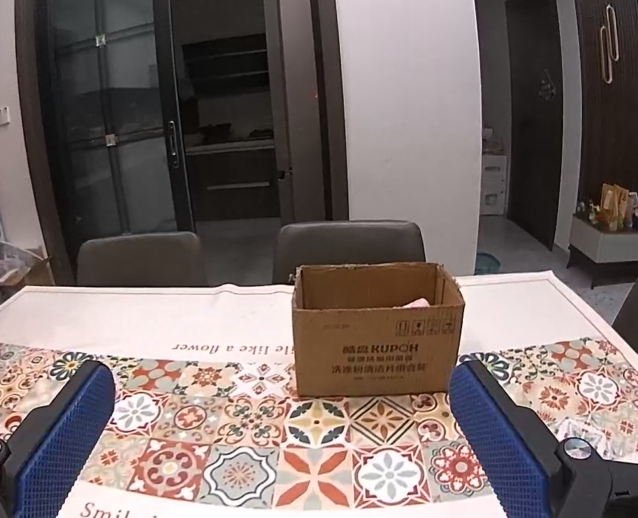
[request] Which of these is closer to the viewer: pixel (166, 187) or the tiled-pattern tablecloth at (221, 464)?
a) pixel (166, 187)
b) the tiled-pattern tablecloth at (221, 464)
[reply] b
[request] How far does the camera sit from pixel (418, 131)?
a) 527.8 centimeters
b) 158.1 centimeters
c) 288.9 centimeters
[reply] b
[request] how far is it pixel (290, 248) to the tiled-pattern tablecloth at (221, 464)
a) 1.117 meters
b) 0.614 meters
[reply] b
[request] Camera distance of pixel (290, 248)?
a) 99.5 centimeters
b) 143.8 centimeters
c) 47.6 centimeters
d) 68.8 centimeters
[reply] a
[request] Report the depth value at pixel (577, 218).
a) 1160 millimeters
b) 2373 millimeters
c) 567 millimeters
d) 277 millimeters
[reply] b
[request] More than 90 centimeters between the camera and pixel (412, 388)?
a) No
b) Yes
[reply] a
